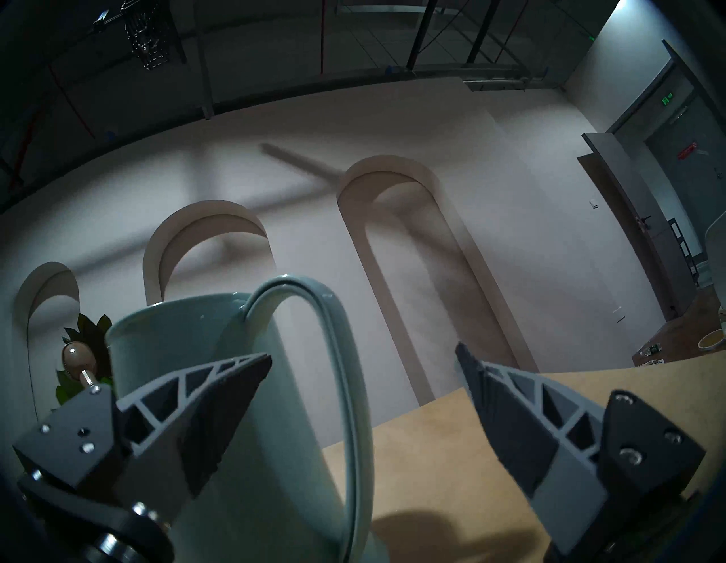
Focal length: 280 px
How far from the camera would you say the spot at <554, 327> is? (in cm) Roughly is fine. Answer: Close to 171 centimetres.
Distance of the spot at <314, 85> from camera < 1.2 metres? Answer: nope
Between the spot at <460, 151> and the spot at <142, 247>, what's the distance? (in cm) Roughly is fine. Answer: 242 centimetres
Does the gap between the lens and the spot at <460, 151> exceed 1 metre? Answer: yep
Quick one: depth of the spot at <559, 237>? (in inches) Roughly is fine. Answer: It's roughly 78 inches from the lens.
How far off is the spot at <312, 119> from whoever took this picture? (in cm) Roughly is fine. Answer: Somewhere near 209 centimetres.
